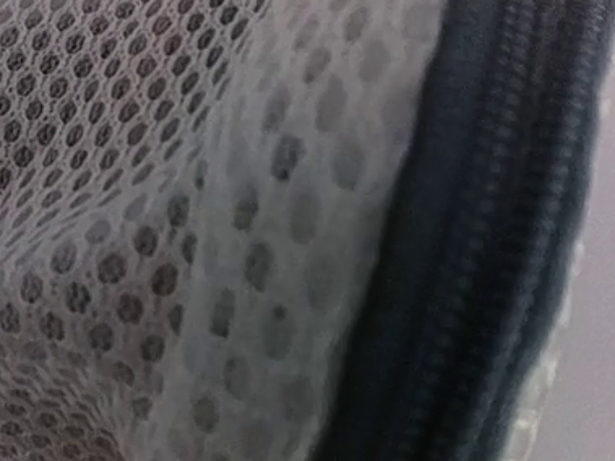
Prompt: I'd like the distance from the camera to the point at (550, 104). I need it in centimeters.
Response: 5.4 centimeters

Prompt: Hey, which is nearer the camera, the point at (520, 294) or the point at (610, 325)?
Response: the point at (520, 294)

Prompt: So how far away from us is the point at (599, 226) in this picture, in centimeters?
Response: 73.3 centimeters

